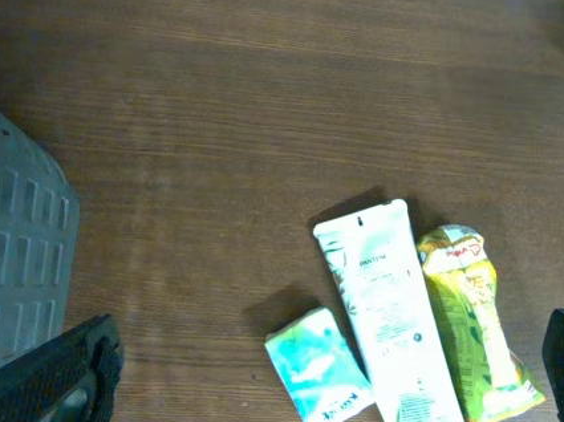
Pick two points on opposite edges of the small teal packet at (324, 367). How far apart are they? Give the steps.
Actual size ≈ 5.1 cm
Opposite edges: (287, 388), (351, 353)
Apparent size = √((351 - 287)² + (388 - 353)²) = 73 px
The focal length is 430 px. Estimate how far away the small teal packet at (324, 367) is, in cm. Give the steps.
Depth = focal length · actual size / apparent size = 430 · 5.1 / 73 = 30.0 cm
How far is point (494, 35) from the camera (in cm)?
41.7
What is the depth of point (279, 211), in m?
0.36
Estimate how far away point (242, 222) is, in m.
0.35
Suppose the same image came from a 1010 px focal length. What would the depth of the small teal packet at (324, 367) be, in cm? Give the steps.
Depth = focal length · actual size / apparent size = 1010 · 5.1 / 73 = 70.6 cm
